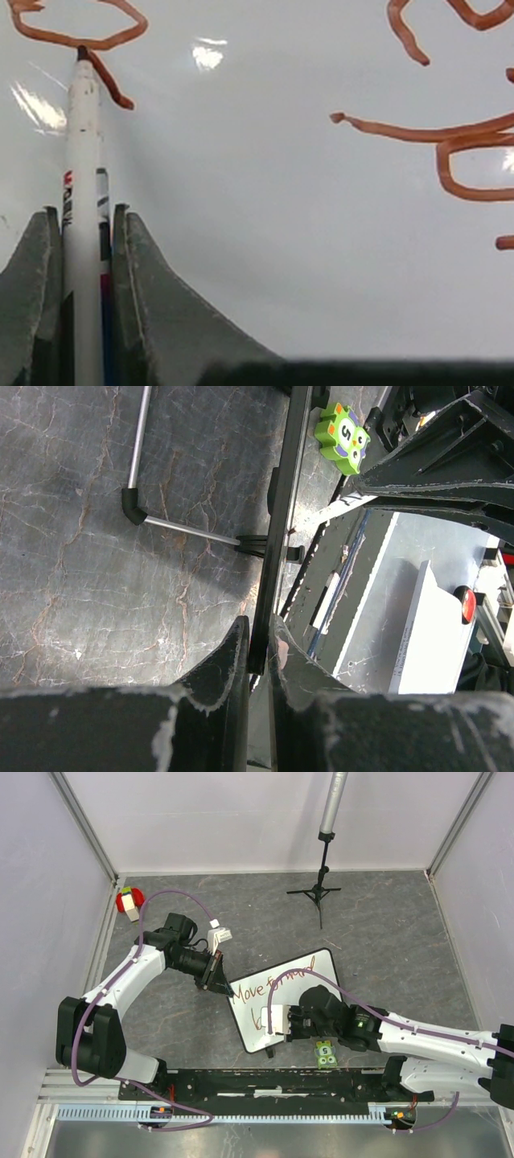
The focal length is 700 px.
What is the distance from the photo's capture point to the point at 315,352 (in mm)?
193

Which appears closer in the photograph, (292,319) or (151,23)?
(151,23)

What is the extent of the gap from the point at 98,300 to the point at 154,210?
9.8cm

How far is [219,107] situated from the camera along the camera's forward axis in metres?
0.178

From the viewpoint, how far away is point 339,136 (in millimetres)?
177

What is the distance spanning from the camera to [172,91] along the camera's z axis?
178 mm

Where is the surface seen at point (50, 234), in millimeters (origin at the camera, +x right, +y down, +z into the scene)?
(-36, 7, 119)

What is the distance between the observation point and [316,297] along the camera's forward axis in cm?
19.3

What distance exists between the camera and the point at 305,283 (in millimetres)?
192

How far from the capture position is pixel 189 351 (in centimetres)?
7.8

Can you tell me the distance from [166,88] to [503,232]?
8.7cm

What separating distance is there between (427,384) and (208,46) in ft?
0.478

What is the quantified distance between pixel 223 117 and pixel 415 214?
0.052m

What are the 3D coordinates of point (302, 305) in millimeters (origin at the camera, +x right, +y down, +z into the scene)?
(11, 29, 194)

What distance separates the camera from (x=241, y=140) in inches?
7.10

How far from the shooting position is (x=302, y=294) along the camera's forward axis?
0.632 feet

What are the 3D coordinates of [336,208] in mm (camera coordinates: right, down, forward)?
(19, 4, 184)

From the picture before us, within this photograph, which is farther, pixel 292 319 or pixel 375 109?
pixel 292 319

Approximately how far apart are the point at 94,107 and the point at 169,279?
0.235 ft

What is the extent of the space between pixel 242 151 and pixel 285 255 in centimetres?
3.0
